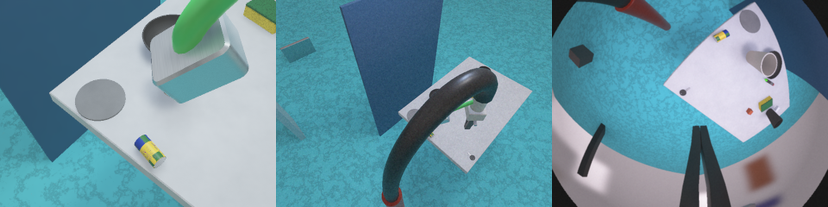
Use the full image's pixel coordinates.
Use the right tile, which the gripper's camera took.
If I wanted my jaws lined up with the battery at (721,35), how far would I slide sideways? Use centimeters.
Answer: 8.2 centimeters to the right.
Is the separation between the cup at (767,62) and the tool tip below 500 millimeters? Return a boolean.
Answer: True
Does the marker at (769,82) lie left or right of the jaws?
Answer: Right.
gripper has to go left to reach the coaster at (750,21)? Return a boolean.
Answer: False
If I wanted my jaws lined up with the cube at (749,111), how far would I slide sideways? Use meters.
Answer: 0.292 meters to the right.
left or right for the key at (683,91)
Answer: Left.
